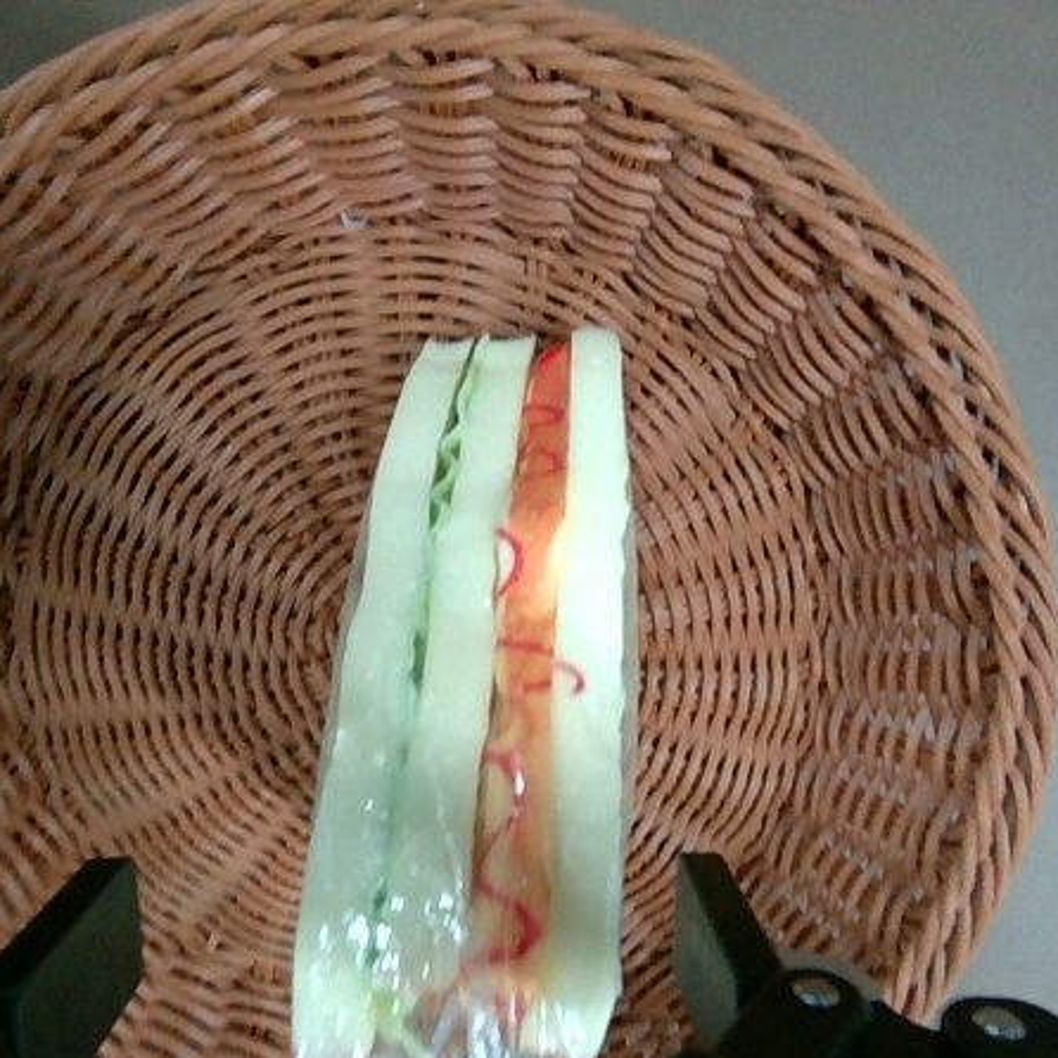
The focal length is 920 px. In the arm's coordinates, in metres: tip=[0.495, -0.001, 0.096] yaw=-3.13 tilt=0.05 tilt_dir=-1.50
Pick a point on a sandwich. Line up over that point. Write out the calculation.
Sandwich: pixel (482, 736)
Spot straight below the gripper: (467, 875)
Offset right in the picture ≈ 0.003 m
Offset up in the picture ≈ 0.028 m
Picture right, in the arm's axes = (cos(yaw), sin(yaw)) = (cos(-3.13), sin(-3.13)) = (-1.000, -0.012)
Picture up, in the arm's axes = (-sin(yaw), cos(yaw)) = (0.012, -1.000)
Move = offset right × picture right + offset up × picture up = 0.003 × (-1.000, -0.012) + 0.028 × (0.012, -1.000) = (-0.003, -0.028) m
Target = tip + move = (0.495, -0.001) + (-0.003, -0.028) = (0.492, -0.029) m
Length of the move = √((-0.003)² + (-0.028)²) = 0.028 m
Lined up to begin with (within 0.02 m)? 0.028 ≥ 0.02, so no
